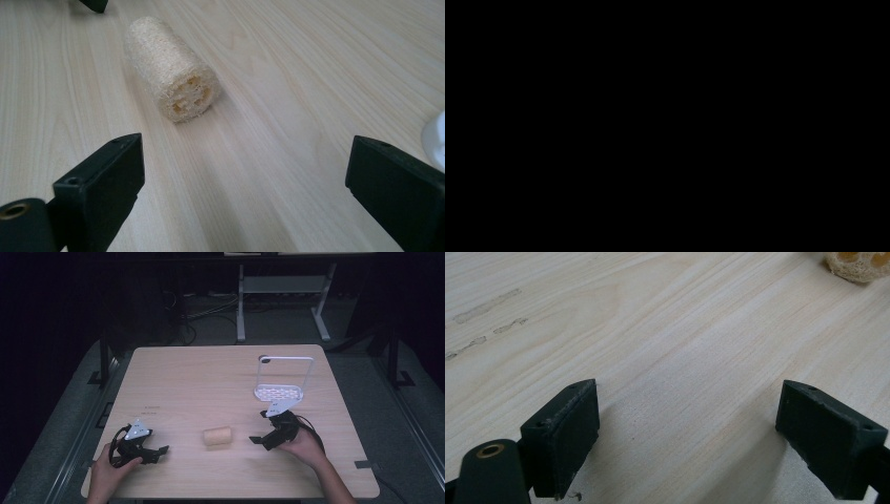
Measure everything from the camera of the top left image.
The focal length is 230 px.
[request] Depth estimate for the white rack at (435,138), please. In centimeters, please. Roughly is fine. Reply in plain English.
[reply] The estimated depth of the white rack at (435,138) from the camera is 16 centimeters.
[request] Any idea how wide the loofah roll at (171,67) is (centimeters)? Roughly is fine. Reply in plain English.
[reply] The physical width of the loofah roll at (171,67) comes out to 4 centimeters.
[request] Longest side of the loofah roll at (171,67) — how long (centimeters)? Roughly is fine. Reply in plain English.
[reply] The length of the loofah roll at (171,67) is about 9 centimeters.
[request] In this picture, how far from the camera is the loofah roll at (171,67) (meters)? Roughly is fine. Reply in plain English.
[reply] The distance from the camera to the loofah roll at (171,67) is 0.15 meters.
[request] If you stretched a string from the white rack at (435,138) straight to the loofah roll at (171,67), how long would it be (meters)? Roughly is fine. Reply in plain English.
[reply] Going straight from the white rack at (435,138) to the loofah roll at (171,67) covers 0.19 meters.
